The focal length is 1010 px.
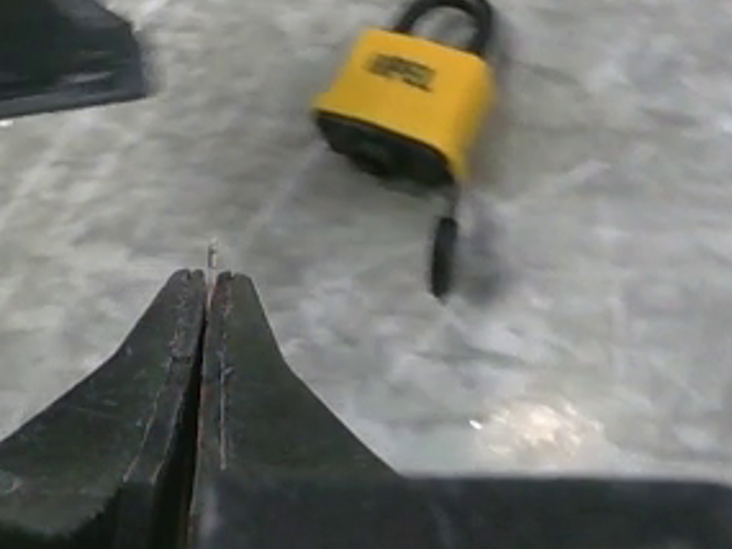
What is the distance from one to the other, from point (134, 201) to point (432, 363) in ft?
0.44

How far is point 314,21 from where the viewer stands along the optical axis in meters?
0.36

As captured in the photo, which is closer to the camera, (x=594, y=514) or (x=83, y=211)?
(x=594, y=514)

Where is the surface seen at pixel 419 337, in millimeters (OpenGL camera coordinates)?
(15, -18, -308)

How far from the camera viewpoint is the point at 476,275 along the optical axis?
12.08 inches

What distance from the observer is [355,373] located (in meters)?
0.31

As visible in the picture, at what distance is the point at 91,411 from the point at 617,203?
0.23 meters

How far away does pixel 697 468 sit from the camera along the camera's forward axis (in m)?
0.27

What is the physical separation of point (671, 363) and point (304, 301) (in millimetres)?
111

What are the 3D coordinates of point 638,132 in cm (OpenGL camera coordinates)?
(7.9, 4.2, -30.2)

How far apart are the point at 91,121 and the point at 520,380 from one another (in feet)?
0.66

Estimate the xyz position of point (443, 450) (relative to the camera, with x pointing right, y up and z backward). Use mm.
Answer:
(21, -49, -294)

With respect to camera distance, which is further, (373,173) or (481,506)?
(373,173)

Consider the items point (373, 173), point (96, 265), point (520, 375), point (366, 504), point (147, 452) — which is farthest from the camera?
point (96, 265)

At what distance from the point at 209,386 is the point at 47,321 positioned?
0.935ft

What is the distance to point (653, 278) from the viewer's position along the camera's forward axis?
0.944ft

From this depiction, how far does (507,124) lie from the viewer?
12.56 inches

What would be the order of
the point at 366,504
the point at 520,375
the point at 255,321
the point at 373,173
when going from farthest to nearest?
the point at 373,173, the point at 520,375, the point at 255,321, the point at 366,504

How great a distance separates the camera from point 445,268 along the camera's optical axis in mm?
301

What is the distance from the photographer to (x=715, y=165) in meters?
0.29

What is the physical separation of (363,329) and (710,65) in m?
0.13

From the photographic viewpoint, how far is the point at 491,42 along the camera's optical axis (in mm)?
329

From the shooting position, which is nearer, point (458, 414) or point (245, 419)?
point (245, 419)
